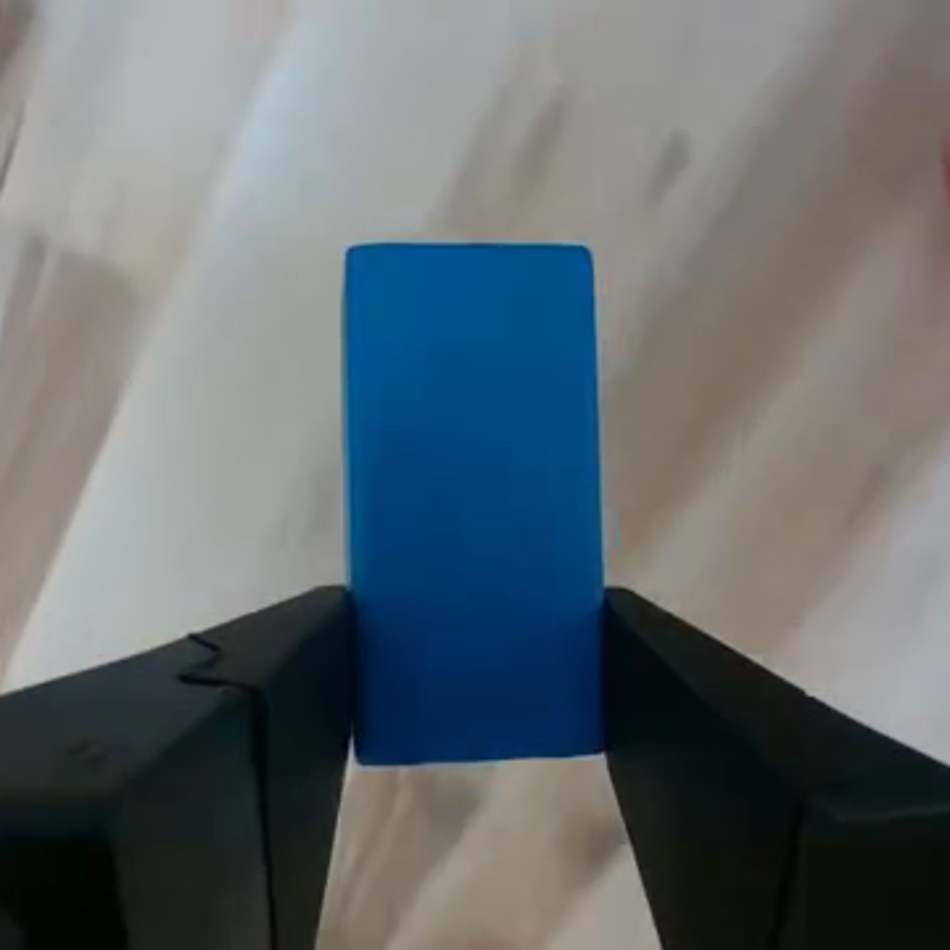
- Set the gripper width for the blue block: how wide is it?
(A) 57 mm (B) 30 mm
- (B)
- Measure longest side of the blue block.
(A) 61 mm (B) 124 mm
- (A)
